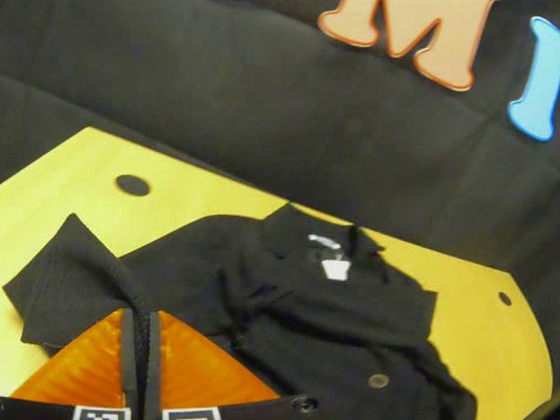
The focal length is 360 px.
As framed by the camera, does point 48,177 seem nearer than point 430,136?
Yes

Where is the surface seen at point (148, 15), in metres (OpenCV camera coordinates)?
(-0.224, -0.416, 0.532)

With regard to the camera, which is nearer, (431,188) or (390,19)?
(390,19)

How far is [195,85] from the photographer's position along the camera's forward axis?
2.008 feet

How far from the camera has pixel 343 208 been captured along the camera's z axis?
2.481 feet

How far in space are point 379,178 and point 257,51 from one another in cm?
37.3

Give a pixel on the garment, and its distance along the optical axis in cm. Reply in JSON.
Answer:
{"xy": [315, 311], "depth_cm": 34.8}

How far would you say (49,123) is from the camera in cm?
62.4

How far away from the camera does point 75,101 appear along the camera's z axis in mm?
607

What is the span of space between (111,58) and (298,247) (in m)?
0.530

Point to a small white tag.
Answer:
[332,265]

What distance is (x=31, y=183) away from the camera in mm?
342

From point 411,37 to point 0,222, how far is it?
72.2 centimetres

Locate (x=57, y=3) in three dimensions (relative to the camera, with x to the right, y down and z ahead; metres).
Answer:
(-0.424, -0.478, 0.491)

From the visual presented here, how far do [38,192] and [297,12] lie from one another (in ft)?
1.779

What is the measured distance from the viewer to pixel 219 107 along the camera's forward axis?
2.090 feet

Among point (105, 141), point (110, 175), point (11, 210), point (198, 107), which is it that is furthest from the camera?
point (198, 107)

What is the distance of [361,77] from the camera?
1.995 feet

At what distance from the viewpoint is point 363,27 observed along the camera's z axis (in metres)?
0.557
